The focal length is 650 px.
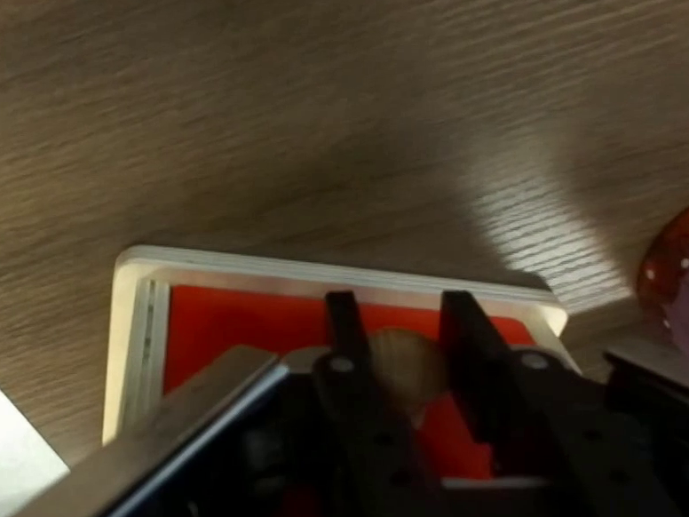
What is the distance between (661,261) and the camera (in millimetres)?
212

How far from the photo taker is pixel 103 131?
6.80 inches

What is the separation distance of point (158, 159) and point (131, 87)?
0.021 m

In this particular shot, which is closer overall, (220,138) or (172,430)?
(172,430)

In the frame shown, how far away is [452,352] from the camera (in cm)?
15.0

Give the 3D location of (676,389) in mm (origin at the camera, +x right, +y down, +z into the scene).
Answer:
(58, 23, 119)

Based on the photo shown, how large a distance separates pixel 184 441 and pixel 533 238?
0.145 metres

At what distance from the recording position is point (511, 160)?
19.5cm

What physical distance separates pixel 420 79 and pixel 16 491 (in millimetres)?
1459

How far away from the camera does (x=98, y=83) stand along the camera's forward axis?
166 millimetres

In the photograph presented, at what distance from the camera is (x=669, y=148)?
0.655 feet

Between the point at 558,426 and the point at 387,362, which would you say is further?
the point at 387,362

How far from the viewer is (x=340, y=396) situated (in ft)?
0.374

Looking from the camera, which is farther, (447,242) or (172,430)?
(447,242)

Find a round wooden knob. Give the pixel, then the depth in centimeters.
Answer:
[406, 368], 15.5 centimeters

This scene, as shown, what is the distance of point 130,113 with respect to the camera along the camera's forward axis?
6.75 inches

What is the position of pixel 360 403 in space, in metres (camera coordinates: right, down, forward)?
(0.003, 0.024, 0.109)

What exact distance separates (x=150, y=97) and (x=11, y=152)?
0.042m
